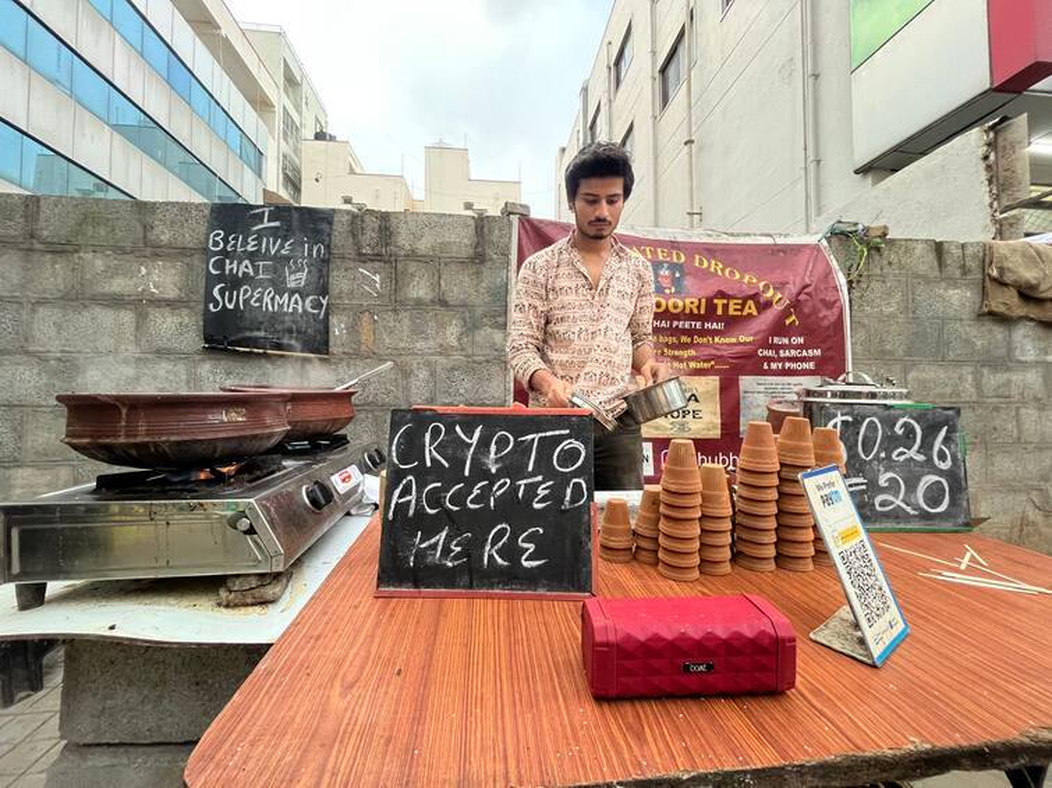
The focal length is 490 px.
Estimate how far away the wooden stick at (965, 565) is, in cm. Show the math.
Opposite edges: (879, 542), (1051, 594)
Actual size ≈ 42.2 cm
Apparent size = sqrt((1051 - 879)^2 + (594 - 542)^2) = 180 px
Depth = focal length * actual size / apparent size = 490 * 42.2 / 180 = 114.9 cm
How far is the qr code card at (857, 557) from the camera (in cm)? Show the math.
Opposite edges: (801, 474), (883, 664)
Actual size ≈ 35.3 cm
Apparent size = sqrt((883 - 801)^2 + (664 - 474)^2) = 207 px
Depth = focal length * actual size / apparent size = 490 * 35.3 / 207 = 83.6 cm
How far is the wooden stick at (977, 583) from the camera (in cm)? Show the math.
Opposite edges: (921, 573), (1051, 592)
Actual size ≈ 28.0 cm
Apparent size = sqrt((1051 - 921)^2 + (592 - 573)^2) = 131 px
Depth = focal length * actual size / apparent size = 490 * 28.0 / 131 = 104.7 cm
